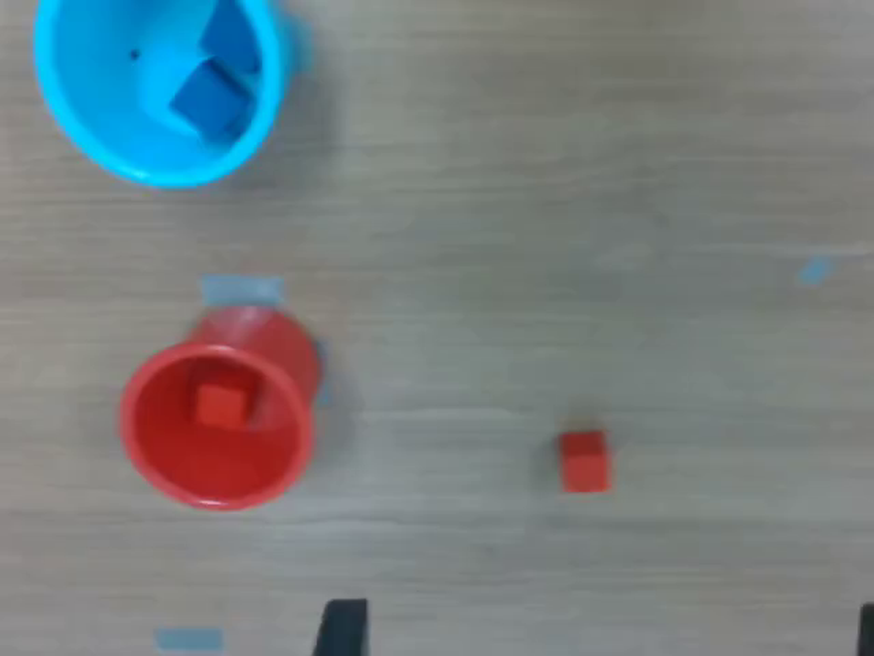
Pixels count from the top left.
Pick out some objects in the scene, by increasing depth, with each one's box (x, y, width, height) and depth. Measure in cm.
blue cube: [171, 60, 80, 79], 38.4 cm
blue cup: [34, 0, 266, 187], 40.6 cm
red cube: [193, 364, 65, 66], 45.1 cm
red cup: [122, 306, 199, 204], 45.7 cm
red cube: [559, 430, 53, 63], 46.9 cm

